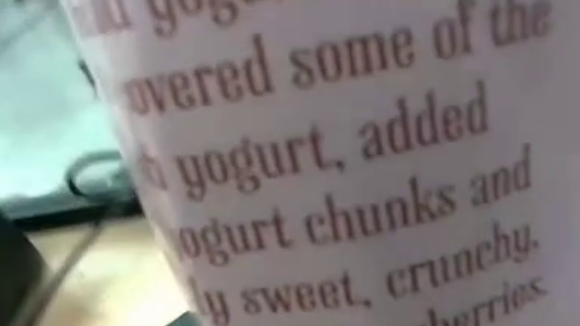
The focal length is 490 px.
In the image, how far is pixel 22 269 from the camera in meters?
0.30

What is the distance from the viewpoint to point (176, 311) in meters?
0.27

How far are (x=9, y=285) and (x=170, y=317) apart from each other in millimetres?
99

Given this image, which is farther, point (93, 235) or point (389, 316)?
point (93, 235)

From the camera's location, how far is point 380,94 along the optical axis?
1.61 inches

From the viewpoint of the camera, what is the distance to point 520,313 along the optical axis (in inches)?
1.97

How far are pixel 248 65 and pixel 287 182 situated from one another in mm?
11

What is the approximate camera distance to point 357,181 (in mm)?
43

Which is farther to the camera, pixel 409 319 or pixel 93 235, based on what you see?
pixel 93 235

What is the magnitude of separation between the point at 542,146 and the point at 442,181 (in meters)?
0.01

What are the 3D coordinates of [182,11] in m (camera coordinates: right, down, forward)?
(-0.008, -0.012, 0.039)

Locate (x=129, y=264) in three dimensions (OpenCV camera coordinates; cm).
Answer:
(-9.9, 6.4, 31.1)

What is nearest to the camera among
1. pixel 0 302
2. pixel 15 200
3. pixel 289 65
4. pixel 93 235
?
pixel 289 65

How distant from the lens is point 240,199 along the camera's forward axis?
4.5 centimetres

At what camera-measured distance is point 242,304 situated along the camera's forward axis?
0.163 ft

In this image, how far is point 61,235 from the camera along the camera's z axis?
355 millimetres

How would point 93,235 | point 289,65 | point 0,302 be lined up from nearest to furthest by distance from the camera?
point 289,65
point 0,302
point 93,235

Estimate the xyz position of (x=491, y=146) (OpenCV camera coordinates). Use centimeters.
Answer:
(1.8, -0.2, 4.3)

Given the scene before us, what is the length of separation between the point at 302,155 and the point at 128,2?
0.02 meters

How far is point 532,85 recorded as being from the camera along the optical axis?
42 mm

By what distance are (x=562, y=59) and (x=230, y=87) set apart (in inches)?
1.15

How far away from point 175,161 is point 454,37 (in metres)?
0.03
